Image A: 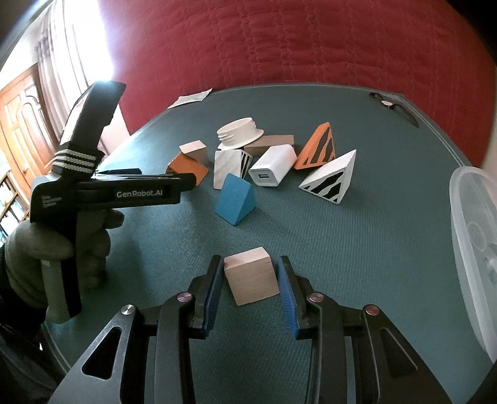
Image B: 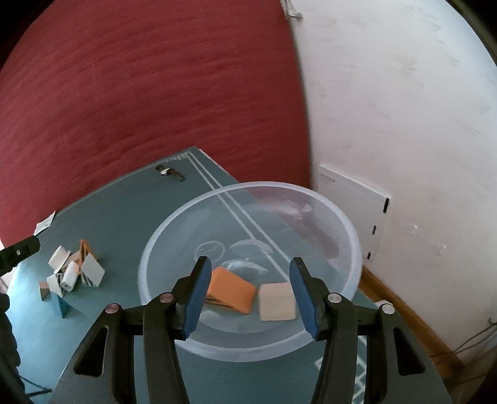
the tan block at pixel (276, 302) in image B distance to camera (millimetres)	148
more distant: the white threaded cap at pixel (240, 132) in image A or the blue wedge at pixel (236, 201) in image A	white threaded cap
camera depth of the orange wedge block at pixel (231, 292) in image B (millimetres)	157
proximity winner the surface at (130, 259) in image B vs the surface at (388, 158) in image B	surface at (130, 259) in image B
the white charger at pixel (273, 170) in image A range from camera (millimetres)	166
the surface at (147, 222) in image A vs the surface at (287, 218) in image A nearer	surface at (287, 218) in image A
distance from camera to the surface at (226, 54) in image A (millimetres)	458
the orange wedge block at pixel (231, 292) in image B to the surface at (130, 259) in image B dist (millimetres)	170
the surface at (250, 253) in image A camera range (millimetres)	121
